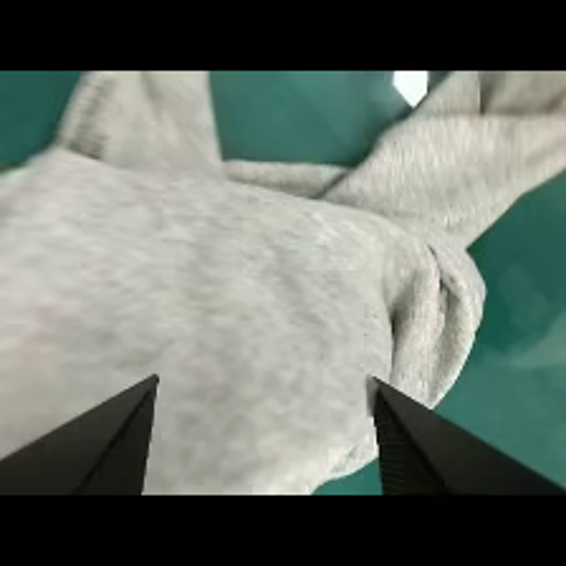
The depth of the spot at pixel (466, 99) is 0.308 metres.
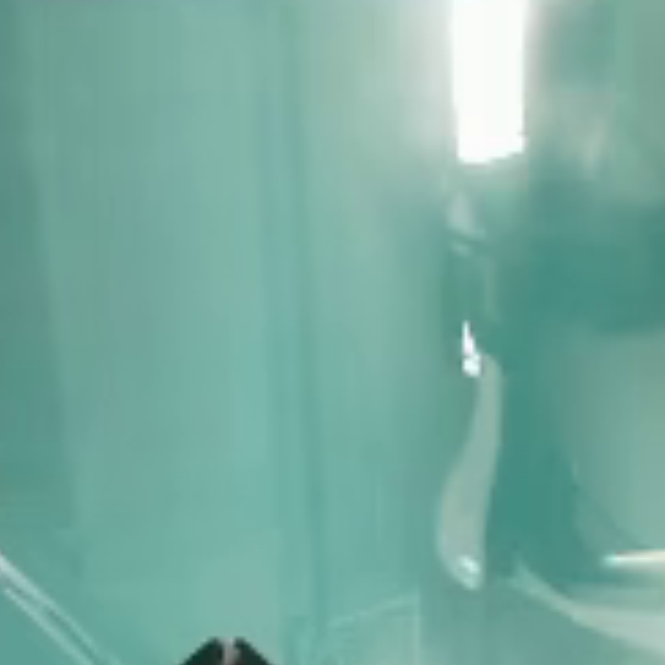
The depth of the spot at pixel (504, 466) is 0.416 metres.
